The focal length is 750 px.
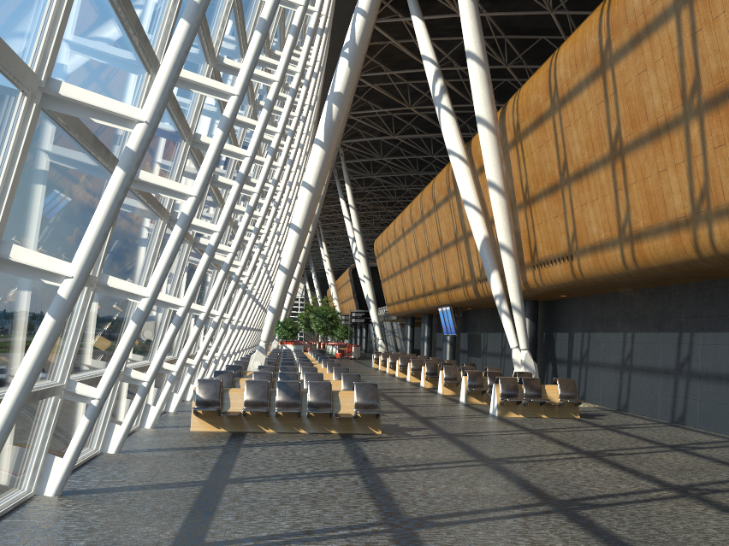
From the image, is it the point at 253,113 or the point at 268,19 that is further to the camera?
the point at 253,113

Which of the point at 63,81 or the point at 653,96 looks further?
the point at 653,96

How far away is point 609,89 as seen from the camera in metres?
14.4

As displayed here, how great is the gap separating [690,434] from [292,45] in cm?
1012

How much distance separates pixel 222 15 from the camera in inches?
420

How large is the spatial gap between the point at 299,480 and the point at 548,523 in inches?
118

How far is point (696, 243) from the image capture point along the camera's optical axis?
1240 centimetres

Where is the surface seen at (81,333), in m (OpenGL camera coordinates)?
(-2.84, -0.61, -7.60)

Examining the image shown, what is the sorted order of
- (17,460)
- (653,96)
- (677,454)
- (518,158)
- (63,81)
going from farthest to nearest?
(518,158), (653,96), (677,454), (17,460), (63,81)

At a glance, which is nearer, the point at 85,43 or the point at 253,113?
the point at 85,43

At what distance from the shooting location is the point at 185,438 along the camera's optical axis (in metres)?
11.7

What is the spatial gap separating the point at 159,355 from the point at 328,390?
11.9 ft

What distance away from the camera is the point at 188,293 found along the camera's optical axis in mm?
10339

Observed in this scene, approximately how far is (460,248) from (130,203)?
2013cm

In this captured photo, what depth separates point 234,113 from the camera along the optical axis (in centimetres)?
789

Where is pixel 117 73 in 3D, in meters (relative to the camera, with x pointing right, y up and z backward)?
(-2.16, 1.73, -6.81)

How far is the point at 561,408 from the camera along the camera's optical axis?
54.6 ft

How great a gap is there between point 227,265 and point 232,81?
308cm

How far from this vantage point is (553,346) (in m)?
23.9

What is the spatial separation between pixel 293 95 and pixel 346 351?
43.7 metres

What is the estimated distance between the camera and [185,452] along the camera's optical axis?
10.3 m

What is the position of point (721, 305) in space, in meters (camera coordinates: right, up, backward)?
(7.01, -0.64, -14.70)

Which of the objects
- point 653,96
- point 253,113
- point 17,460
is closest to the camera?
point 17,460
